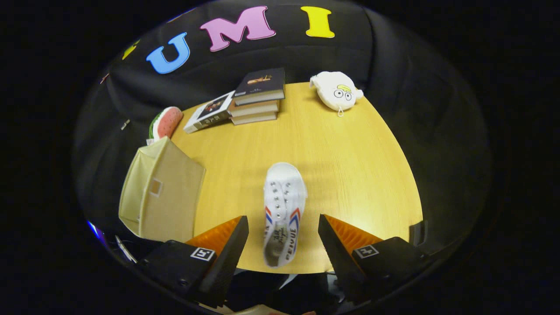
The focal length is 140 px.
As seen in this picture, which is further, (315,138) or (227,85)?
(227,85)

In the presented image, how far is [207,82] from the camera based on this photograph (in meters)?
0.624

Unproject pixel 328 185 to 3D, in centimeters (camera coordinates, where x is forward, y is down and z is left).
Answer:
(30.2, 5.6, -9.7)

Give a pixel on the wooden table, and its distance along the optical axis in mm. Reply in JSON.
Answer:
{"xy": [350, 175], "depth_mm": 302}

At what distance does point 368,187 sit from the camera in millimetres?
276

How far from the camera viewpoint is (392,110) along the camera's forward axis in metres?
0.652

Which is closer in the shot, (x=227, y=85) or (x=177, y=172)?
(x=177, y=172)

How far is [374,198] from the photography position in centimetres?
25.8

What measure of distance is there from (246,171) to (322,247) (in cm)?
28.3

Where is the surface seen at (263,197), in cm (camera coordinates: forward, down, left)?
(32.1, 9.2, 4.8)

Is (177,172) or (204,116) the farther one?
(204,116)

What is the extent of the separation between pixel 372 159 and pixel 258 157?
11.83 inches

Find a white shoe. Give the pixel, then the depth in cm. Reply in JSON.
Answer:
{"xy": [283, 210], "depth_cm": 24.6}

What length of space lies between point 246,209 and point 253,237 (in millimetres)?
78

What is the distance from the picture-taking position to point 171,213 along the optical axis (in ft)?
0.769

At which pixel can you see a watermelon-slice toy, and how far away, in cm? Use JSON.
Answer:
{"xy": [166, 122], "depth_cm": 50.4}

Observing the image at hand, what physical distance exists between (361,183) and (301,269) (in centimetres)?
25.4

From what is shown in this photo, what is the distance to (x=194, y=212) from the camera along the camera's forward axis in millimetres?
324

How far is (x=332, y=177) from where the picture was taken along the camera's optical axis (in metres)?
0.310

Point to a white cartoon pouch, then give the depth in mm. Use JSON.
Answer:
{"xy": [336, 91], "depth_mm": 375}

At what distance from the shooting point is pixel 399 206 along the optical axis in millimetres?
228

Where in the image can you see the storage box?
(159, 192)
